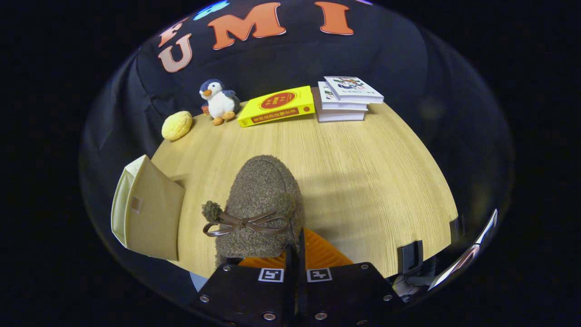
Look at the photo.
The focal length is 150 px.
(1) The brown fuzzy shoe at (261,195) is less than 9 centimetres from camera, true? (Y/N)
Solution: N.
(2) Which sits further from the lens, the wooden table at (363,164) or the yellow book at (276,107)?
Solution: It's the yellow book.
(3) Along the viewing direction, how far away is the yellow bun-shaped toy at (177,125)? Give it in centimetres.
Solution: It's about 48.4 centimetres away.
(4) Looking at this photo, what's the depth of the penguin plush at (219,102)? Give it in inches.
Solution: Approximately 19.0 inches.
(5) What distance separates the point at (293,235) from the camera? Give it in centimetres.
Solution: The point at (293,235) sits about 11.4 centimetres away.
